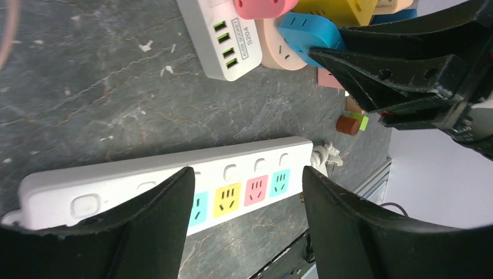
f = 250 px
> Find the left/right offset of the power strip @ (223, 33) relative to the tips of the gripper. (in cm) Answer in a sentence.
The off-center distance of the power strip @ (223, 33) from the gripper centerline is 1.9 cm to the left.
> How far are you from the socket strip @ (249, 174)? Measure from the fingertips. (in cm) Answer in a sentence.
The socket strip @ (249, 174) is located 12.6 cm from the end effector's fingertips.
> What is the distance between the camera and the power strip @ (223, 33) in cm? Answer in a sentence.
The depth of the power strip @ (223, 33) is 20.2 cm.
